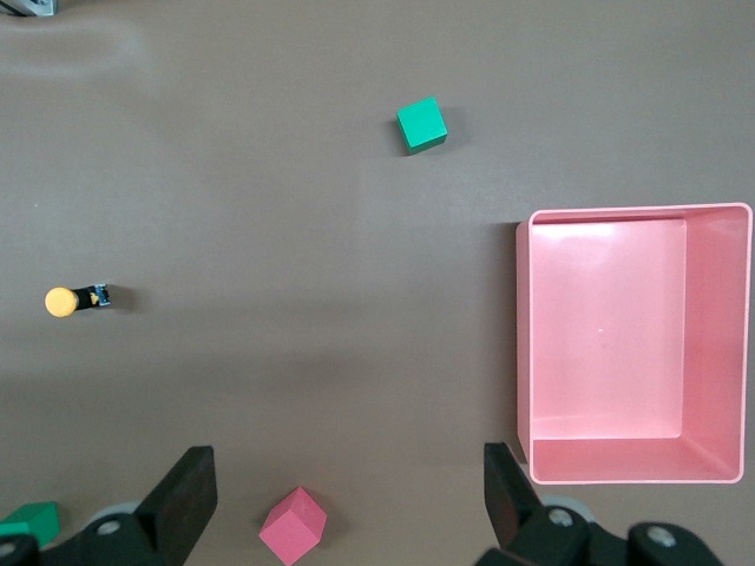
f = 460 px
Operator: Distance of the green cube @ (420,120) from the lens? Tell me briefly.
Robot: Roughly 55.5 centimeters from the viewpoint.
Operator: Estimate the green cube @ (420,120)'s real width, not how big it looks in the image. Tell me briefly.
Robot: Just about 5.1 centimeters.
